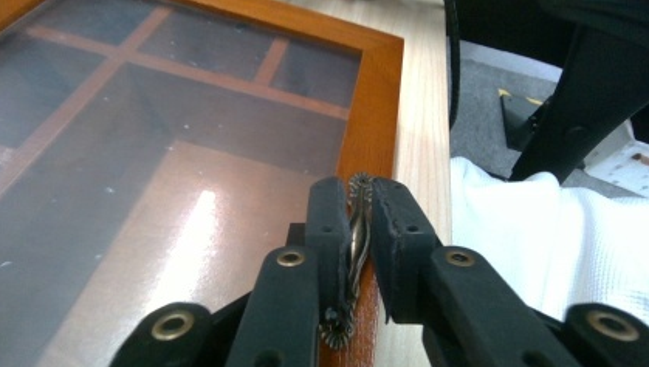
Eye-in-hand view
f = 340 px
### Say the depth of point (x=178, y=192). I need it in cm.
18.0

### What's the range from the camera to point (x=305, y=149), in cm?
21.1

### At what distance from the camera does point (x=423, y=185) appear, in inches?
8.6

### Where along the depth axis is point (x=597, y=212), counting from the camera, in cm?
24.7

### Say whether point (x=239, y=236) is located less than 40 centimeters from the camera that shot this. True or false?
True.

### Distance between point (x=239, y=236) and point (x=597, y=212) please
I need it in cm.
25.6

